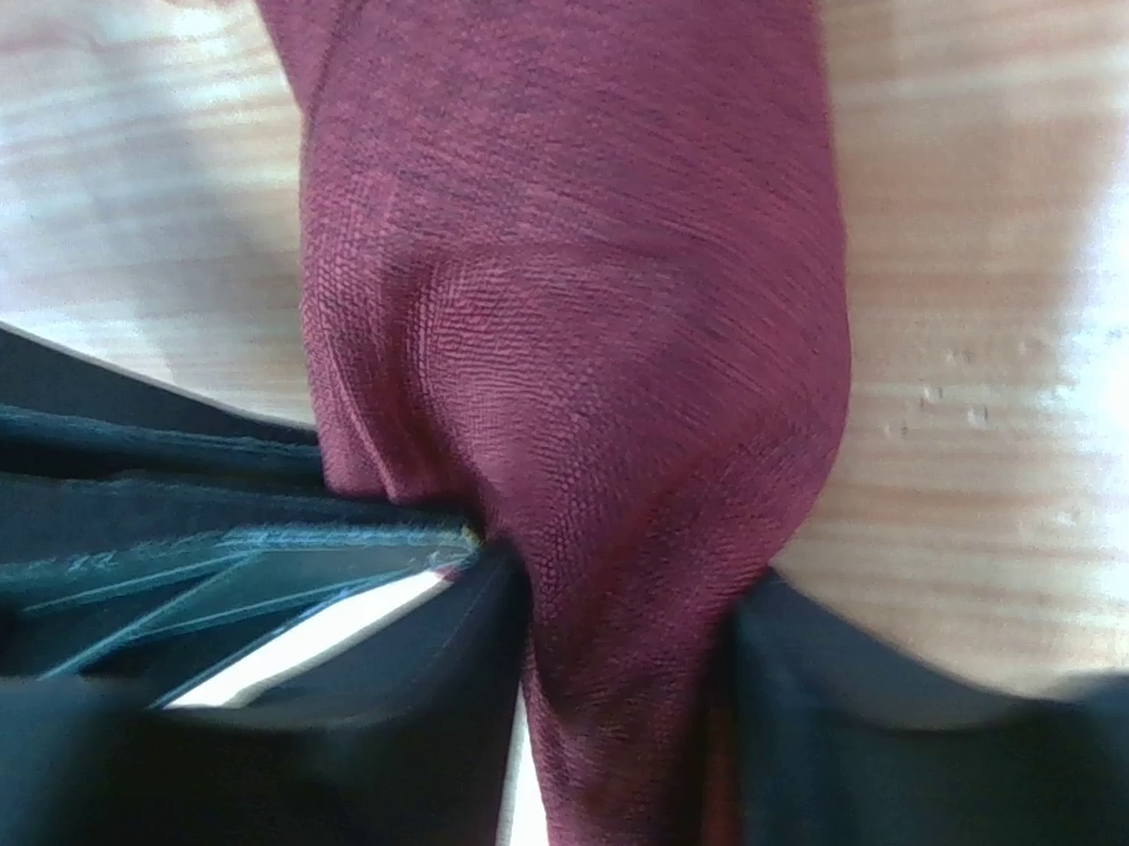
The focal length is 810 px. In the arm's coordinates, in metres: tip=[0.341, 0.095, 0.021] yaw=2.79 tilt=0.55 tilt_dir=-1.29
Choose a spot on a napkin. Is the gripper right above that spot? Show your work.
Napkin: pixel (576, 282)
Spot straight below the gripper: (631, 540)
Gap right in the picture ≈ 0.000 m
Gap up in the picture ≈ 0.052 m
Picture right, in the arm's axes = (cos(yaw), sin(yaw)) = (cos(2.79), sin(2.79)) = (-0.939, 0.344)
Picture up, in the arm's axes = (-sin(yaw), cos(yaw)) = (-0.344, -0.939)
Move = gap right × picture right + gap up × picture up = 0.000 × (-0.939, 0.344) + 0.052 × (-0.344, -0.939) = (-0.018, -0.049) m
Target = tip + move = (0.341, 0.095) + (-0.018, -0.049) = (0.323, 0.046) m
Distance to move = √((-0.018)² + (-0.049)²) = 0.052 m
Lined up (within 0.02 m)? 0.052 ≥ 0.02, so no
